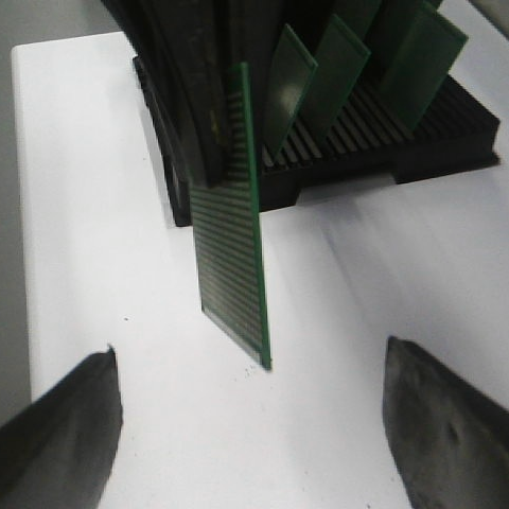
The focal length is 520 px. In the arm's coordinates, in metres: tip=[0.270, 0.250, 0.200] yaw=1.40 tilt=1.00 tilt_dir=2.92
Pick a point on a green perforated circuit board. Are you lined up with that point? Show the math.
Green perforated circuit board: at (225, 209)
Spot straight below the gripper: below the image
Error right in the image ≈ -0.008 m
Error up in the image ≈ 0.057 m
Image right, in the arm's axes = (cos(yaw), sin(yaw)) = (cos(1.40), sin(1.40)) = (0.170, 0.985)
Image up, in the arm's axes = (-sin(yaw), cos(yaw)) = (-0.985, 0.170)
Move = error right × image right + error up × image up = -0.008 × (0.170, 0.985) + 0.057 × (-0.985, 0.170) = (-0.058, 0.002) m
New position = tip + move = (0.270, 0.250) + (-0.058, 0.002) = (0.212, 0.252) m
Distance to move = √((-0.058)² + 0.002²) = 0.058 m
Lined up (within 0.02 m)? 0.058 ≥ 0.02, so no
